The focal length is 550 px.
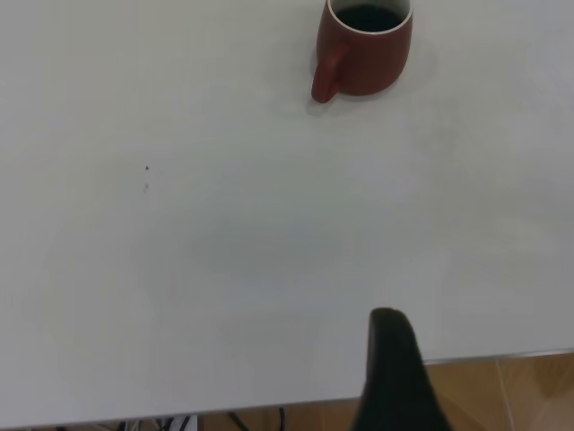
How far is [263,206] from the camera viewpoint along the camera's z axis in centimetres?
53.1

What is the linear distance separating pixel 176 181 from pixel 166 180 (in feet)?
0.033

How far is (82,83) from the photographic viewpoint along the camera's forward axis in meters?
0.598

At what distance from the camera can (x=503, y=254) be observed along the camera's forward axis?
507 millimetres

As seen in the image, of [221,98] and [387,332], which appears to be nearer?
[387,332]

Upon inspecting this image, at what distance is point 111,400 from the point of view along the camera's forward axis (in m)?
0.456

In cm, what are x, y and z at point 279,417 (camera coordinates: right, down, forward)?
(-3.3, 46.1, 130.5)

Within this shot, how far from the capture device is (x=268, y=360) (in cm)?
46.8

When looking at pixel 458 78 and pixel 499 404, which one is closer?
pixel 458 78

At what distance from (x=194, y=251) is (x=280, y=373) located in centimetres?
13.7

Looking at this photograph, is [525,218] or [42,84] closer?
[525,218]

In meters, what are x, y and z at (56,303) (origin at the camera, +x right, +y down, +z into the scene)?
(-0.211, 0.072, 0.492)

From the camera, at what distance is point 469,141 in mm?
560

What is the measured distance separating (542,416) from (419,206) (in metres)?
1.025

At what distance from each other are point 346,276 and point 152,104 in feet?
0.909

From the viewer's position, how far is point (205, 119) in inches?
22.67

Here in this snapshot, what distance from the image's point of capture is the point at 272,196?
536mm
